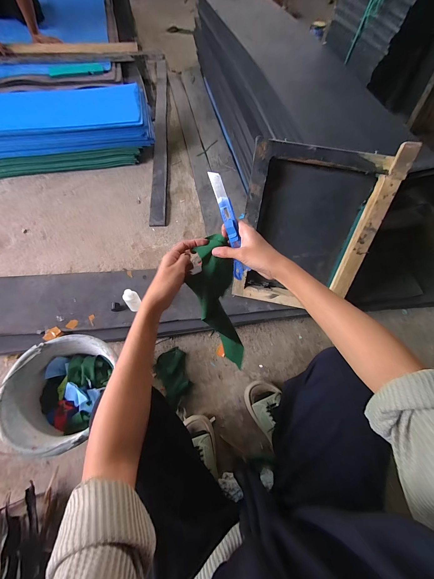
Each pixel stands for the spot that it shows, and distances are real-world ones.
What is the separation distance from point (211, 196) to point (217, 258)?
0.693m

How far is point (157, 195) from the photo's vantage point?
1017mm

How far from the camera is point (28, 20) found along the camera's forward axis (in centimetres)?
143.4

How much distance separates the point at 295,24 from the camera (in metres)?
1.017

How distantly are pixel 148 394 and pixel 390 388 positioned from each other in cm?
29.1

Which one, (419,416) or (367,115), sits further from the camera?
(367,115)

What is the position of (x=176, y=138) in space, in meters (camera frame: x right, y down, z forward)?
(-0.203, -0.751, 1.202)

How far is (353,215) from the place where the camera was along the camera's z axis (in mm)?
600

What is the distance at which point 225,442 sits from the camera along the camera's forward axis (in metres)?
0.639

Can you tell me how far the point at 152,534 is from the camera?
0.747 feet

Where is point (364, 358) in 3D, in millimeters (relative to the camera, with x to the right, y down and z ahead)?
(178, 84, 293)

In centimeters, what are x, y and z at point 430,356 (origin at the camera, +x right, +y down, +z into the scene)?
(68.2, 21.3, 77.1)

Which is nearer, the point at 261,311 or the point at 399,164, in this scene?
the point at 399,164

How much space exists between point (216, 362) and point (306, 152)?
58.7cm

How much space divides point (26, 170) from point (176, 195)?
27.31 inches

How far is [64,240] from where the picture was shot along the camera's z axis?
0.903m

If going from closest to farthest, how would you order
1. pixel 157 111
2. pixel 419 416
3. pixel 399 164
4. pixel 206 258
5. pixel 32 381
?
pixel 419 416
pixel 206 258
pixel 399 164
pixel 32 381
pixel 157 111

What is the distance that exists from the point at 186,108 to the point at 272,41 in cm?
56.3

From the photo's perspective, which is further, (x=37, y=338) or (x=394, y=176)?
(x=37, y=338)

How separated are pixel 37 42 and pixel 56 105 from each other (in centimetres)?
81.4

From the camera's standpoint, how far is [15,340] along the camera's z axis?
66.7cm

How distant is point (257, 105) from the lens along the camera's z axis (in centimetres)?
84.5

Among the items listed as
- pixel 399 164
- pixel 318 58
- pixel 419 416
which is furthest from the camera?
pixel 318 58
